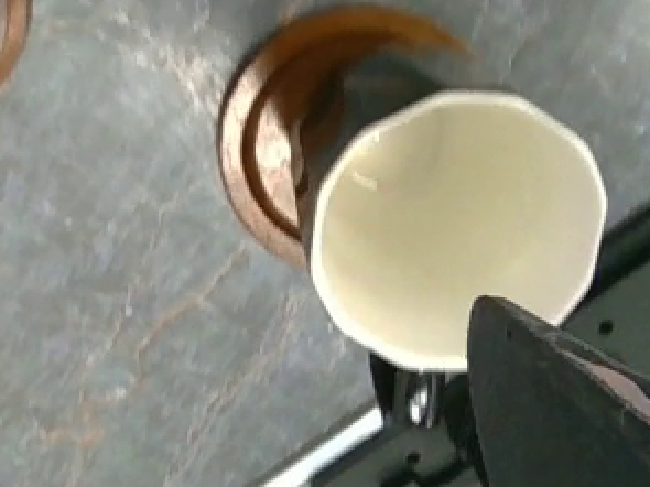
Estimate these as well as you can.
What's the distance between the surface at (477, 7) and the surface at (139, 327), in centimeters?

About 18.9 cm.

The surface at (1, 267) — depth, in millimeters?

I'd estimate 385 mm.

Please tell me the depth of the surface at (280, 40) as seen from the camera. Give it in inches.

14.0 in or so.

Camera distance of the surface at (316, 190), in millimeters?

Close to 276 mm.

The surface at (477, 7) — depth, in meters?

Close to 0.370 m.

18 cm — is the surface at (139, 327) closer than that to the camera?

No.

